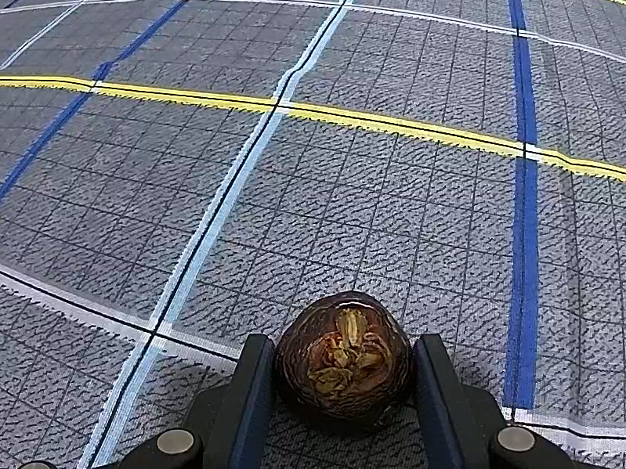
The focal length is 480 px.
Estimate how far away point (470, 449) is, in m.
0.075
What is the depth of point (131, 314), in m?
0.138
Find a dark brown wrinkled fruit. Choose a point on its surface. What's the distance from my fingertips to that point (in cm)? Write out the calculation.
Where the fingertips would meet: pixel (343, 359), depth ≈ 12.9 cm
Dark brown wrinkled fruit: pixel (341, 361), depth ≈ 10.7 cm
Ahead = object depth − fingertip depth = 10.7 − 12.9 = -2.2 cm
Right of the fingertips ≈ -0.1 cm
Down from the fingertips ≈ -0.6 cm
Straight-line distance = √(ahead² + right² + down²) = √((-2.2)² + (-0.1)² + (-0.6)²) = 2.3 cm
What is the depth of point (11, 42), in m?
0.270
